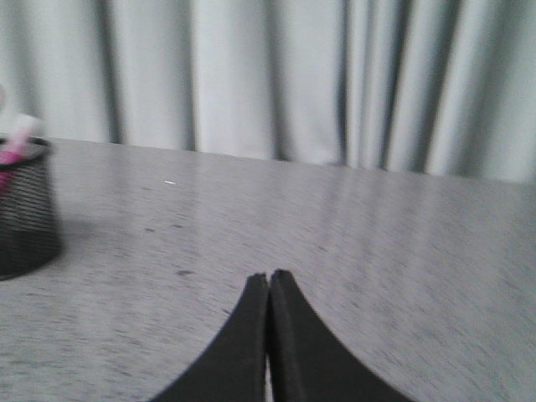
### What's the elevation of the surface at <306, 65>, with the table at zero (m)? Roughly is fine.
around 0.14 m

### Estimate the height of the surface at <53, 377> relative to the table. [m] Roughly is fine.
around 0.00 m

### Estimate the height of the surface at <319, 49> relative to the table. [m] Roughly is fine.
around 0.17 m

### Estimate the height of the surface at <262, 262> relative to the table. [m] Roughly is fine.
around 0.00 m

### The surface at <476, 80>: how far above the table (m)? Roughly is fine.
around 0.13 m

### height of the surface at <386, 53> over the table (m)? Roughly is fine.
around 0.16 m

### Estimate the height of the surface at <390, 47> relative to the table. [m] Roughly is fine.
around 0.17 m

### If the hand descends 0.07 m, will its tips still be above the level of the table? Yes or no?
yes

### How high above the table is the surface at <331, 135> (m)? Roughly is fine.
around 0.04 m

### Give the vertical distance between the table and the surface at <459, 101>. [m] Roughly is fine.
around 0.11 m

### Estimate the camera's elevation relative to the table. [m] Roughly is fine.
around 0.20 m

